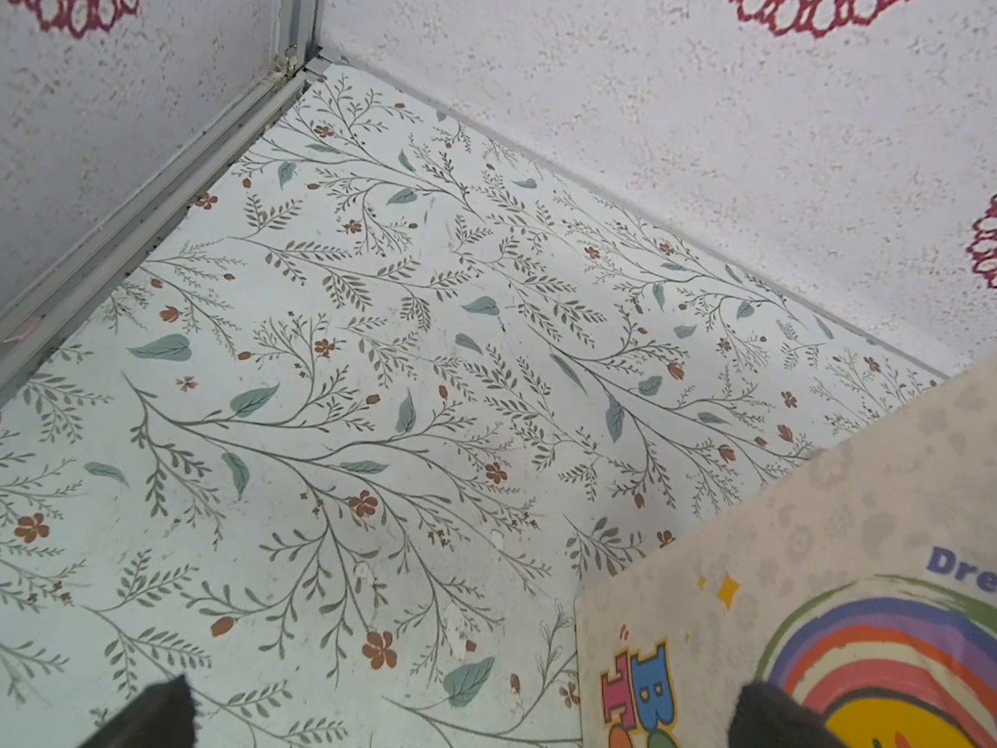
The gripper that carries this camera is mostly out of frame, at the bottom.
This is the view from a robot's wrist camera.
- For alignment with the paper bag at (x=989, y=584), would you move the gripper left or right?
= right
- What is the remaining forward travel for the fingers to reach the paper bag (cm)? Leave out the unit.
= 4.1
